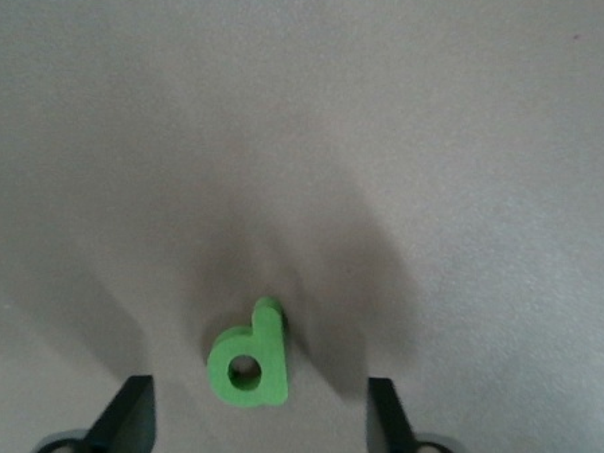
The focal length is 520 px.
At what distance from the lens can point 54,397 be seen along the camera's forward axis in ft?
0.554

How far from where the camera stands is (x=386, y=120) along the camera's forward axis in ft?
0.479

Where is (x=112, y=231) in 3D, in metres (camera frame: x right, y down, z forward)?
(-0.057, 0.002, 0.156)

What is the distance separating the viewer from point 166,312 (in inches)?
6.33

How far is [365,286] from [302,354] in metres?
0.029

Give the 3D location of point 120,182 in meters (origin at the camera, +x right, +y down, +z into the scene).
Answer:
(-0.054, -0.013, 0.152)

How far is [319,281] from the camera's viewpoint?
0.515 feet

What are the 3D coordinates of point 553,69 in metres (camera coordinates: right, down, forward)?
(0.068, -0.043, 0.142)

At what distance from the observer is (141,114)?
5.82 inches

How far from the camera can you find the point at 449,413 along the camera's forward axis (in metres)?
0.166

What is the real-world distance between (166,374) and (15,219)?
0.067 m

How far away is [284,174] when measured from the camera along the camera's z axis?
0.493ft

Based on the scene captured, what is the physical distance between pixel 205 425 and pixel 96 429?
0.052 metres

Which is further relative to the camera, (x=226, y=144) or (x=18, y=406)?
(x=18, y=406)

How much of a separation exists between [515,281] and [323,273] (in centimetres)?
5.7

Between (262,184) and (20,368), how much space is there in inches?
3.95

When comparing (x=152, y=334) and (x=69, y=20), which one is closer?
(x=69, y=20)

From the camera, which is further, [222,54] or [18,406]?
[18,406]

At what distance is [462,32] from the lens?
0.140 meters

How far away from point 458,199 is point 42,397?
0.479 feet

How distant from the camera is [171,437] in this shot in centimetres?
17.1
